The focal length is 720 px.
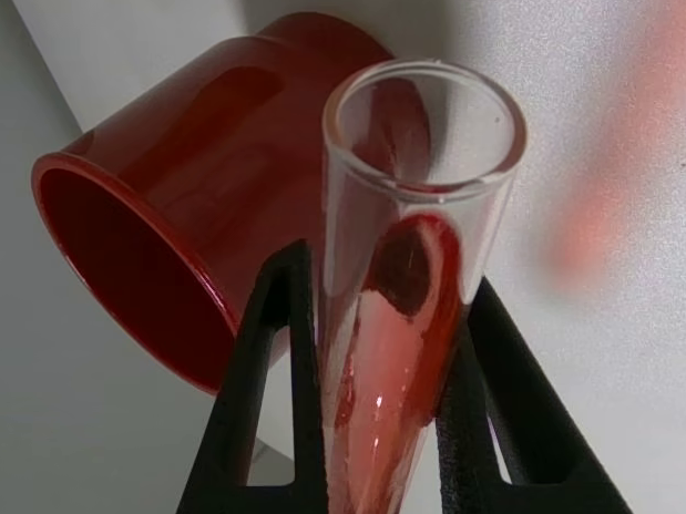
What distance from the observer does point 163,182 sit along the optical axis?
0.16 m

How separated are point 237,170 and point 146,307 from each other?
0.243ft

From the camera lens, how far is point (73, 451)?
0.43 meters

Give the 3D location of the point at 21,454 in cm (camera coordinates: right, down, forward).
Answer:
(-18.9, 11.6, 40.4)

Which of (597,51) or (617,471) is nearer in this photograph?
(597,51)

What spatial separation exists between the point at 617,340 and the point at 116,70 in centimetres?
22.9

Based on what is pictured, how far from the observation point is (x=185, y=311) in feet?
0.74

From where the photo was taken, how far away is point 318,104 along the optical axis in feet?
0.61

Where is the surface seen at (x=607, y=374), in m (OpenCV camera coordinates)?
(0.086, 0.039, 0.237)

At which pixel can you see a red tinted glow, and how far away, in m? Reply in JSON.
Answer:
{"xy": [638, 117], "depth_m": 0.172}

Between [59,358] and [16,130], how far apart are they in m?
0.13

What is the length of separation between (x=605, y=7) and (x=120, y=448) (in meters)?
0.41

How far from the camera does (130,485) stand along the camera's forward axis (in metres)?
0.48

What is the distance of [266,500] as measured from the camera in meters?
0.08

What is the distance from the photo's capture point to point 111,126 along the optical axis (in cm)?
17.6

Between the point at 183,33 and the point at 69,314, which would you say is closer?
the point at 183,33

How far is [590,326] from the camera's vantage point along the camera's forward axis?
227mm

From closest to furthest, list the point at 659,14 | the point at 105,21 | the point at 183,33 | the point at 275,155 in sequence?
the point at 659,14
the point at 275,155
the point at 183,33
the point at 105,21
